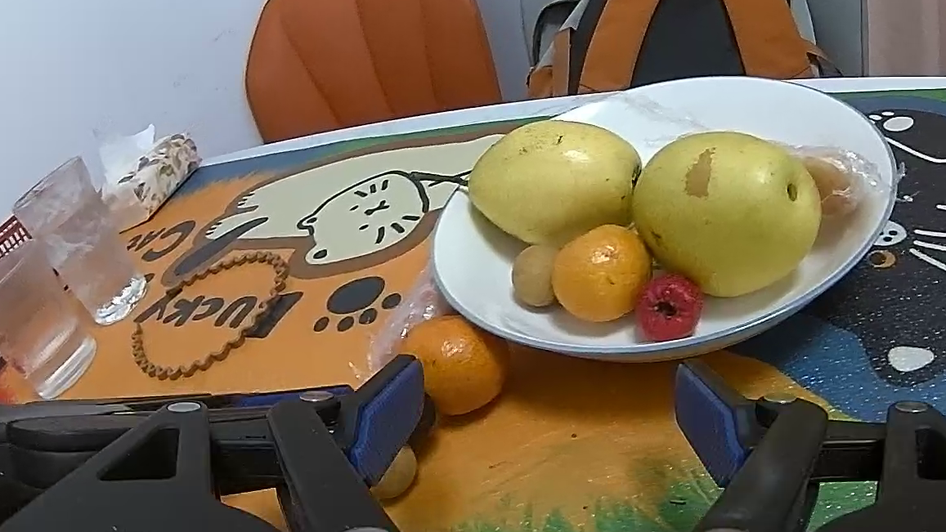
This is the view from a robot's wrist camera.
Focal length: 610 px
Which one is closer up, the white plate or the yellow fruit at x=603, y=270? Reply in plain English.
The yellow fruit is in front.
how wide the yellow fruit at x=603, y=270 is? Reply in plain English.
Something like 38 mm.
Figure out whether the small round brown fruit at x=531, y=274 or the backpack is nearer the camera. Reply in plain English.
The small round brown fruit is nearer.
